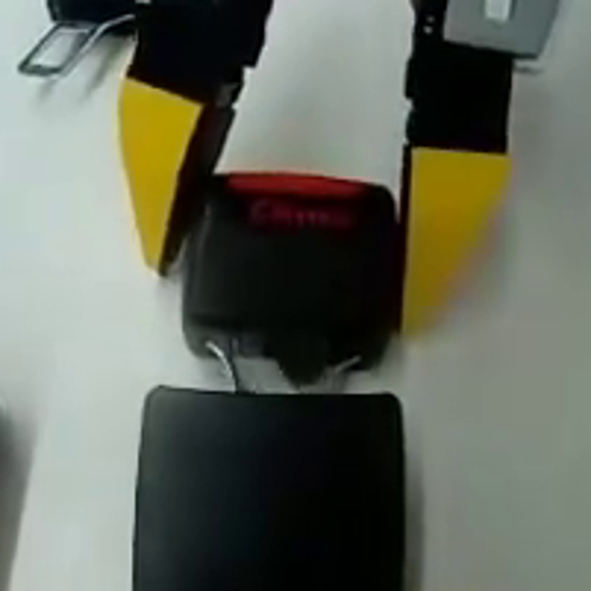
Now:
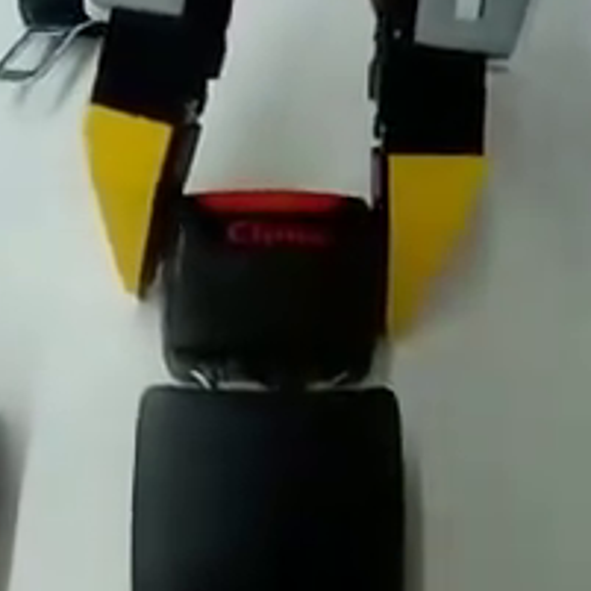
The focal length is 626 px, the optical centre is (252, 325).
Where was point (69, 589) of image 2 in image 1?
[69, 588]
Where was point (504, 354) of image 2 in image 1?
[520, 365]
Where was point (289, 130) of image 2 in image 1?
[310, 132]
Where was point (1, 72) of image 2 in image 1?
[26, 66]
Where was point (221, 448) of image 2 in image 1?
[230, 452]
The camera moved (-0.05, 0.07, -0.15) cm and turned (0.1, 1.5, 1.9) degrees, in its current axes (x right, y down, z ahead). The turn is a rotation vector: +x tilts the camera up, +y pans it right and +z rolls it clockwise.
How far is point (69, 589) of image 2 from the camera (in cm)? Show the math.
Match in image 1: (69, 588)
Lens distortion: too large to triangulate
Depth ≈ 12.3 cm
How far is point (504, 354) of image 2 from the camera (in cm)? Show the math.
Match in image 1: (520, 365)
Lens distortion: too large to triangulate
Depth ≈ 15.0 cm
